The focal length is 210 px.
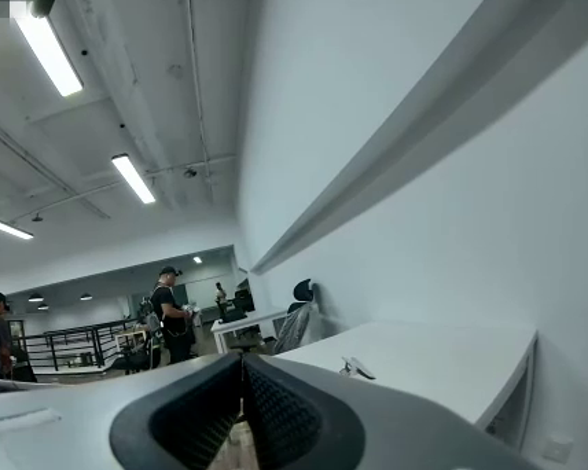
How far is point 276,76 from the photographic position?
47.11 inches

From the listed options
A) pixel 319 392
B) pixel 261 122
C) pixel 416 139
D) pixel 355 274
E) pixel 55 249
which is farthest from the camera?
pixel 55 249

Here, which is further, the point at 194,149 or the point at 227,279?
the point at 227,279

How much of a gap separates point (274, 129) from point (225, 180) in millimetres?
2503

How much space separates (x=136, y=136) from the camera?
1.995 m

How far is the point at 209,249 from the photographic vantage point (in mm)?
4103

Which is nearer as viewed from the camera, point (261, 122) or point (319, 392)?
point (319, 392)

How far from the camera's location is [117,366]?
6.311ft

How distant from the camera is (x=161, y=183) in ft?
10.187

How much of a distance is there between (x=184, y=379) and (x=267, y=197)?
6.466ft

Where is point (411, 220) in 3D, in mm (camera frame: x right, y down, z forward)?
(464, -61, 804)

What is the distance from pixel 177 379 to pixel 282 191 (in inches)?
62.39

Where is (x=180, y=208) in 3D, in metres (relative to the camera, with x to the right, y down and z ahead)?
(-2.457, -0.633, 4.117)

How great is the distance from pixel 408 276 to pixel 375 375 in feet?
1.531

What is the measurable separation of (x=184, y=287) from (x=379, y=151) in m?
5.150

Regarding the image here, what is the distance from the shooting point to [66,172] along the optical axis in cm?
202.4

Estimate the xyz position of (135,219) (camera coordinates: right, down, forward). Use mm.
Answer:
(-3399, -411, 3691)

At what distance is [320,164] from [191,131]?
2.391 meters

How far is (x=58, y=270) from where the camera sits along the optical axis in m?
2.695

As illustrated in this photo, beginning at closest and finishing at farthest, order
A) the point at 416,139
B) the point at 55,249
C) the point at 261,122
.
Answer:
the point at 416,139, the point at 261,122, the point at 55,249

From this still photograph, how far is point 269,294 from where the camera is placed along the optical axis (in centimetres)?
357.5

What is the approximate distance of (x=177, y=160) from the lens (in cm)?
290.9

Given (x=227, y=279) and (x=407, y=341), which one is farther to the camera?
(x=227, y=279)
